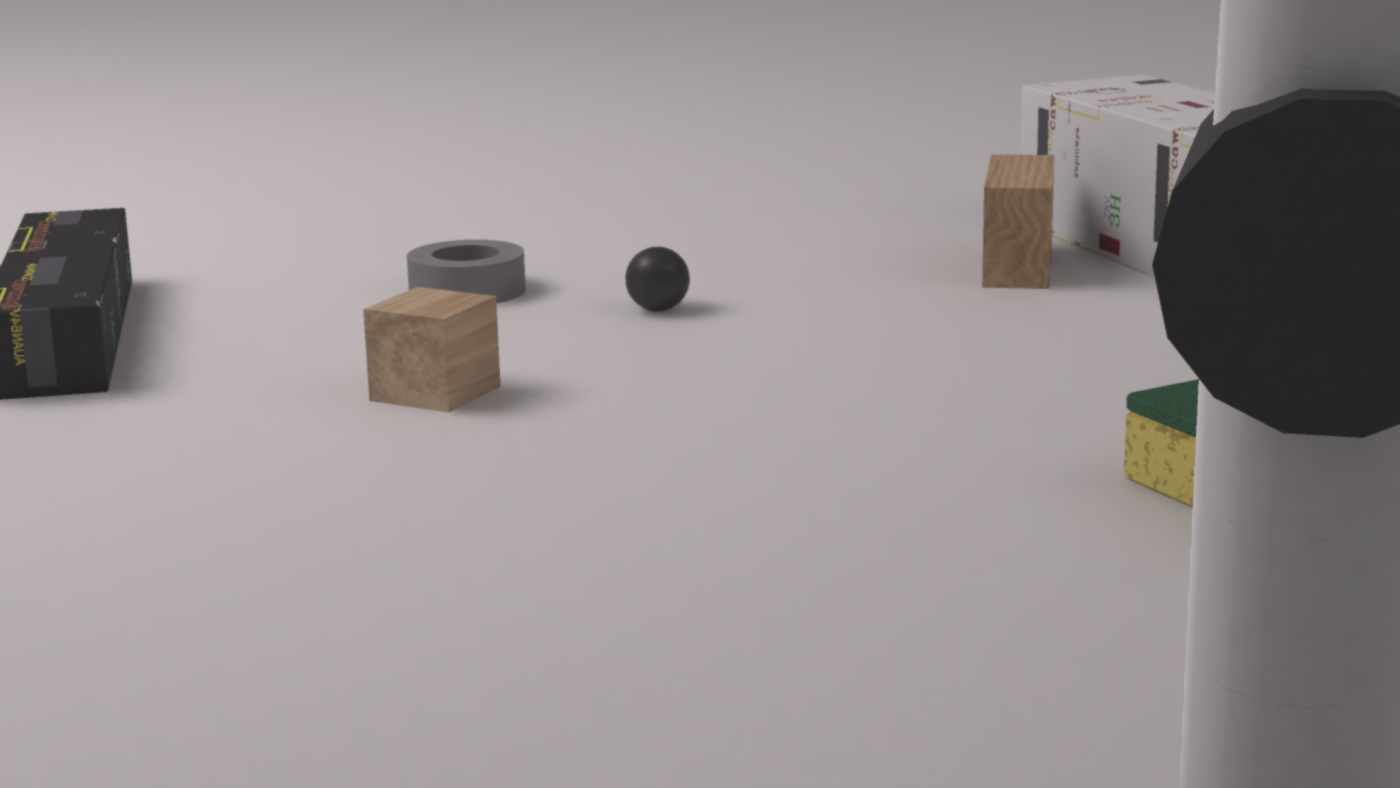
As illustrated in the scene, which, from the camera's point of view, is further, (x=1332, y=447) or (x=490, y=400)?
(x=490, y=400)

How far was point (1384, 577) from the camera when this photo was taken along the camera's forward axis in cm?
40.8

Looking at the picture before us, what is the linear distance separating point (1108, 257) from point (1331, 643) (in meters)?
0.697

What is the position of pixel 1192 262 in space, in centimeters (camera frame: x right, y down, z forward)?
(8.6, -2.3, 38.7)

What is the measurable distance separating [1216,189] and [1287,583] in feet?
0.254

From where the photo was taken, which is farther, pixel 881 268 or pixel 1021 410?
pixel 881 268

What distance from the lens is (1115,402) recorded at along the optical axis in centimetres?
87.2

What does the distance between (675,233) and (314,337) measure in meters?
0.246

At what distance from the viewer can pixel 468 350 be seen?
0.884 meters

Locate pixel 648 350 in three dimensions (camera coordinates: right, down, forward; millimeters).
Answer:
(-22, -19, 956)

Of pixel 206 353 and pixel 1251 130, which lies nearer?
pixel 1251 130

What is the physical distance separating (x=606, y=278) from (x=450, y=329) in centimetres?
21.5

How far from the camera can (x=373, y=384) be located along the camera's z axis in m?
0.890

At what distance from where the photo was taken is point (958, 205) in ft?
3.992

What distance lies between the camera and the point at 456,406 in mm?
881

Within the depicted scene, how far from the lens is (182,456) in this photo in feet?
2.728

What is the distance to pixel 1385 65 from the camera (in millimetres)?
378
